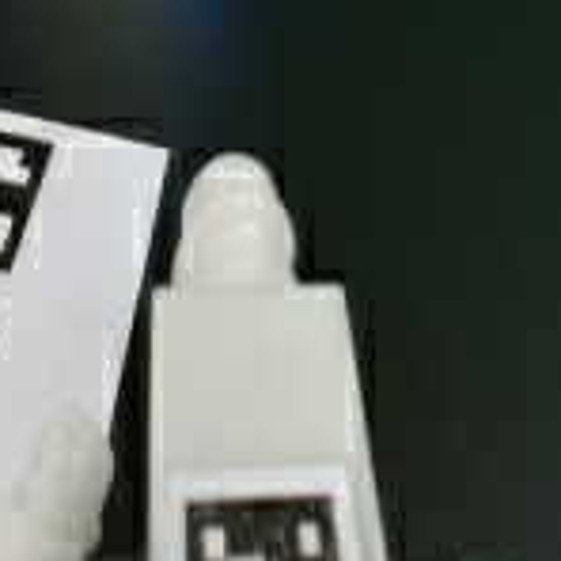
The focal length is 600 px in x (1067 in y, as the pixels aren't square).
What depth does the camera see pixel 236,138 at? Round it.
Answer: 10 inches, roughly.
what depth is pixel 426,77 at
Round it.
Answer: Pixel 426,77 sits about 12 inches away.
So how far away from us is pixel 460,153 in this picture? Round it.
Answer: Around 11 inches.
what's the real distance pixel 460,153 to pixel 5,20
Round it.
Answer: The distance is about 9 inches.
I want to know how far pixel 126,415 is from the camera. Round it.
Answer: Looks like 8 inches.
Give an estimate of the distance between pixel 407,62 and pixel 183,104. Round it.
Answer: It's about 4 inches.
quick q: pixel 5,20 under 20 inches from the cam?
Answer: yes
